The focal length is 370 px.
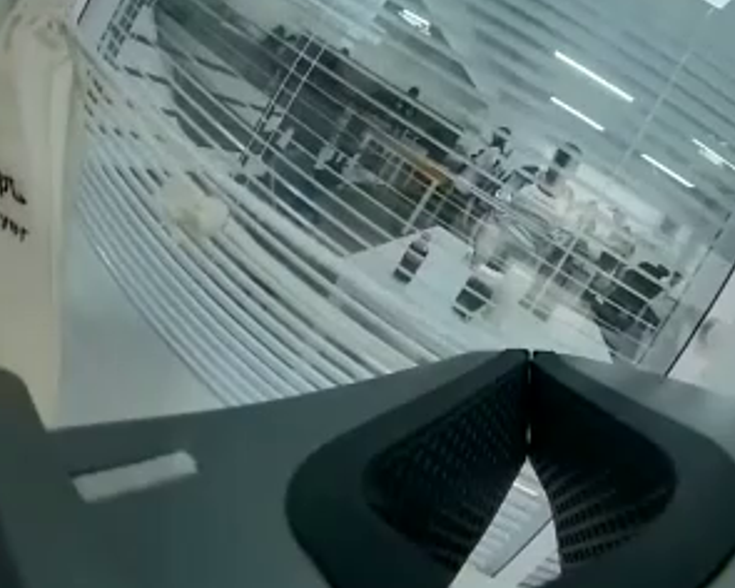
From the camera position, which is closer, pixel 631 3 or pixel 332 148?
pixel 631 3

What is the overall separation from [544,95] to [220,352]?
513 millimetres

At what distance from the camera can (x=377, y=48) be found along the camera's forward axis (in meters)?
0.374

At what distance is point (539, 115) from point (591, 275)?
0.175 m

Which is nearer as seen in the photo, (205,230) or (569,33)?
(569,33)

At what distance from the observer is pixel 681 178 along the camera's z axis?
0.878 ft

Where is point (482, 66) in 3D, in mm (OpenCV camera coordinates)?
(103, -231, 329)

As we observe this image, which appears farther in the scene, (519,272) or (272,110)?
(272,110)

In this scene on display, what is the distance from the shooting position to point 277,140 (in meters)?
0.452

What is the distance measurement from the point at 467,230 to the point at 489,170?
0.219ft

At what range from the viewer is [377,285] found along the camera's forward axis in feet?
1.436

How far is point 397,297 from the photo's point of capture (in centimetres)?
43.1

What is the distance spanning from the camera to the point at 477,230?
0.375m

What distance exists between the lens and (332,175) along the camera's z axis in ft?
1.414

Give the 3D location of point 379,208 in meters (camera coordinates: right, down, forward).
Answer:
(0.011, -0.091, 0.416)

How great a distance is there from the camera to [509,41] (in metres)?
0.310

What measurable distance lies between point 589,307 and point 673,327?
9.4 centimetres
